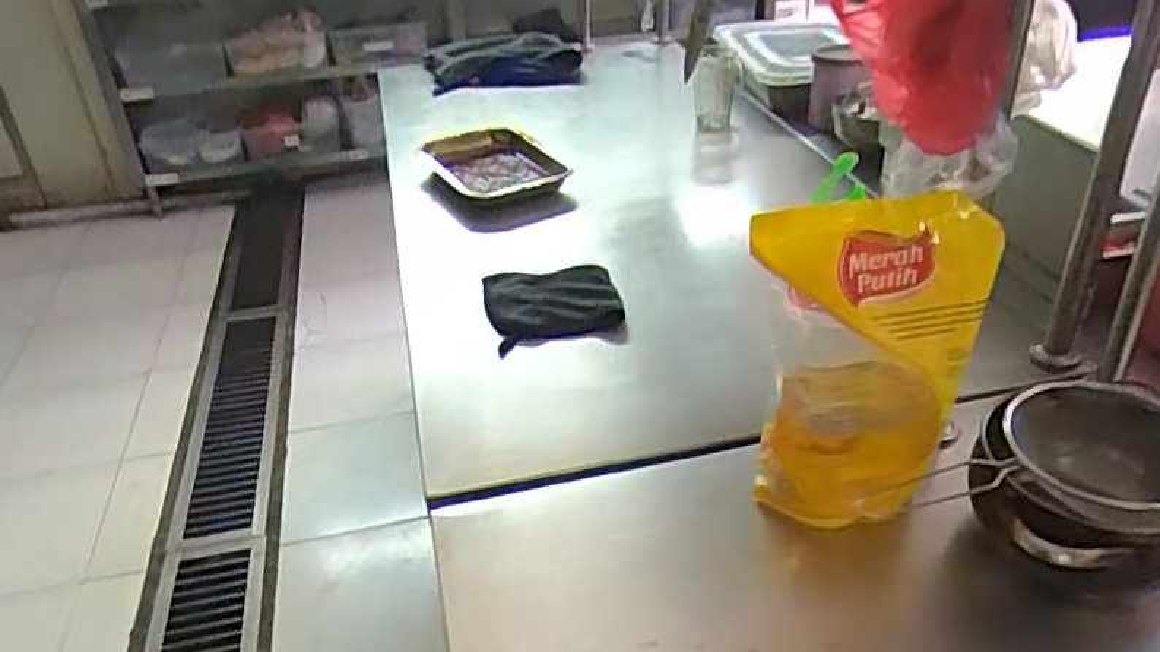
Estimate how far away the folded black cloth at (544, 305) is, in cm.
104.5
